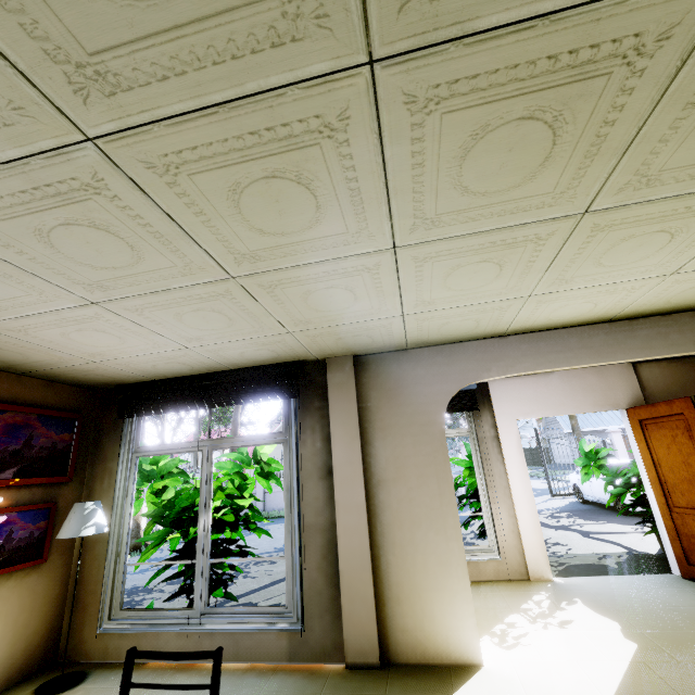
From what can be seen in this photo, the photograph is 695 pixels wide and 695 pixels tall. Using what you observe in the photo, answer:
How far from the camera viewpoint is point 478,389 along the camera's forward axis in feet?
18.2

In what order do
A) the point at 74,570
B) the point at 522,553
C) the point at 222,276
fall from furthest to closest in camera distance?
1. the point at 522,553
2. the point at 74,570
3. the point at 222,276

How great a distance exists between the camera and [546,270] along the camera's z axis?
2.40m

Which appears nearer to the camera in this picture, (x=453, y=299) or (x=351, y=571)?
(x=453, y=299)

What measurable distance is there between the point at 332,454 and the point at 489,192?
2766 millimetres

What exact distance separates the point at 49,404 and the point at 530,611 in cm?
571

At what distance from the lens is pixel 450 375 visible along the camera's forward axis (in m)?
3.62

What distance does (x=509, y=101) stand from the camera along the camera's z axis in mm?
1213

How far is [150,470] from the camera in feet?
16.5

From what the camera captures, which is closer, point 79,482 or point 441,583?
point 441,583

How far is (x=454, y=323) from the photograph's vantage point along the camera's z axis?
3.18 metres

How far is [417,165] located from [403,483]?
2870mm

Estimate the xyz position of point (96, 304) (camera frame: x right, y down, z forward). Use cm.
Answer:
(-169, -29, 233)

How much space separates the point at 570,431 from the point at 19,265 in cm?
3664

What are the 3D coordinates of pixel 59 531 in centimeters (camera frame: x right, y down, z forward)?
(-310, 198, 373)

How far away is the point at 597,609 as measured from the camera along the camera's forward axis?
368cm

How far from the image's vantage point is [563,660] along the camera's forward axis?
9.34 ft

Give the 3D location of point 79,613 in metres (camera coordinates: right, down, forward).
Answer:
(-2.81, 2.78, 3.64)

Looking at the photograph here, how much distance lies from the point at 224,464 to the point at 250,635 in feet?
8.82

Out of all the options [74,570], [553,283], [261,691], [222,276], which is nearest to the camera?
[222,276]

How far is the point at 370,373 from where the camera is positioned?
379 centimetres

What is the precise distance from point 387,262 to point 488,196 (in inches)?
26.3

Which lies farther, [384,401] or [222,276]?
[384,401]
